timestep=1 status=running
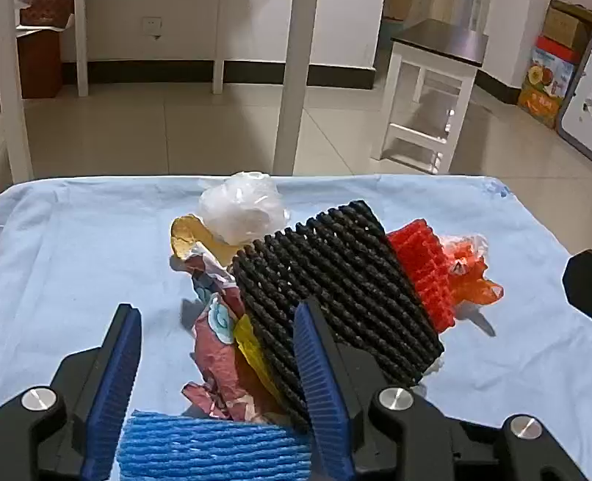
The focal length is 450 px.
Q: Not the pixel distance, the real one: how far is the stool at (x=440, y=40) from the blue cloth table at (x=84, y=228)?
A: About 151.2 centimeters apart.
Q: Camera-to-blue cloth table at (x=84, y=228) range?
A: Approximately 32.8 centimeters.
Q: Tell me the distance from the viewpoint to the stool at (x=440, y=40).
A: Close to 146.7 centimeters.
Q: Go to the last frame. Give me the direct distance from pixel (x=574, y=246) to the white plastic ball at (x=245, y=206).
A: 151.9 centimeters or so.
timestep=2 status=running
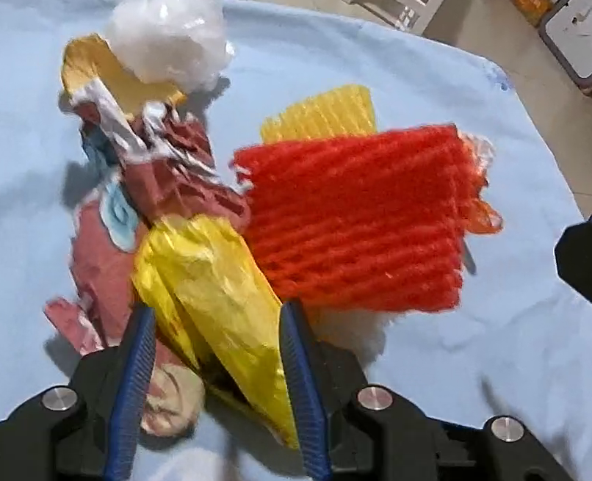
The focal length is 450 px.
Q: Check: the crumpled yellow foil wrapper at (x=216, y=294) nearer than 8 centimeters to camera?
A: Nope
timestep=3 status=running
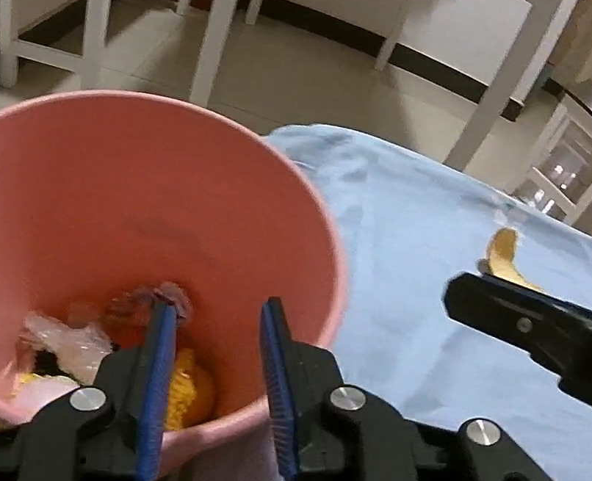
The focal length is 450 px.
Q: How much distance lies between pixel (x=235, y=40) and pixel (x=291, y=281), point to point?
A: Just about 153.4 centimeters.
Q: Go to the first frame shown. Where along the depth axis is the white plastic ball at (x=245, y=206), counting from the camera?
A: 31.6 centimeters.
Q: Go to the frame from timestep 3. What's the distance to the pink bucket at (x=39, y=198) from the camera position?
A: The pink bucket at (x=39, y=198) sits about 26.6 centimeters away.
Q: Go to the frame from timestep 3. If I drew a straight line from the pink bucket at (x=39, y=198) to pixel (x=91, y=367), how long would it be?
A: They're about 13.8 centimeters apart.
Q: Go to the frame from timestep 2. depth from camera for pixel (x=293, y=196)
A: Estimated at 16.5 centimeters.
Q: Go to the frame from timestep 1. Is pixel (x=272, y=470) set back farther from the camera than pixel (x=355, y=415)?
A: Yep
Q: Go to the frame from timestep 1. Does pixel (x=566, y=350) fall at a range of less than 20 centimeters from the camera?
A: Nope
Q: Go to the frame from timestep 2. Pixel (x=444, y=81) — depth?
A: 32.9 centimeters, roughly.
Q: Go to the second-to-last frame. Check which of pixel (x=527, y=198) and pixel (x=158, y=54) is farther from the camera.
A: Pixel (x=527, y=198) is further away.
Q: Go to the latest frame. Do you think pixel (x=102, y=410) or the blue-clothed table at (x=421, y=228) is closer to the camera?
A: Pixel (x=102, y=410) is nearer.
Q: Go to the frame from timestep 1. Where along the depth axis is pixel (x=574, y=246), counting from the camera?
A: Somewhere near 141.3 centimeters.
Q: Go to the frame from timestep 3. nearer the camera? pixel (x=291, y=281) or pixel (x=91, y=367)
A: Pixel (x=291, y=281) is the nearer one.
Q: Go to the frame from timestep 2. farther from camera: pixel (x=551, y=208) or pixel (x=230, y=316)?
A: I think pixel (x=551, y=208).
